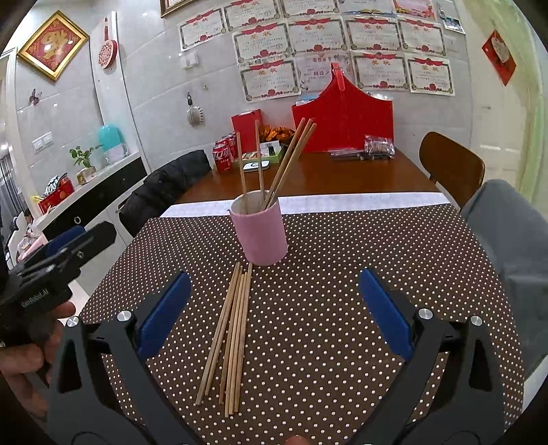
Which is the far one, pixel column 133, row 351 or the table at pixel column 325, row 174?
Answer:
table at pixel column 325, row 174
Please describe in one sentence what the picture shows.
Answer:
The picture shows a table with a dark dotted covering on which a pink cup holds several wooden sticks and other sticks lie loose, with black gripper parts in the foreground and certificates on the wall behind.
Range to the pink cup at pixel column 261, row 233 in meters? Number only.
Answer:
0.327
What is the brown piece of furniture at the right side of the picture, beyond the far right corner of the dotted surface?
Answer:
A chair
Pick the nearer of pixel column 331, row 249 and pixel column 302, row 374.
Answer:
pixel column 302, row 374
Check which of pixel column 215, row 189 and the loose chopsticks at pixel column 230, row 337 is farther from the camera.
Answer:
pixel column 215, row 189
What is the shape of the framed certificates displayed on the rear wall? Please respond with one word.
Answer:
Rectangular
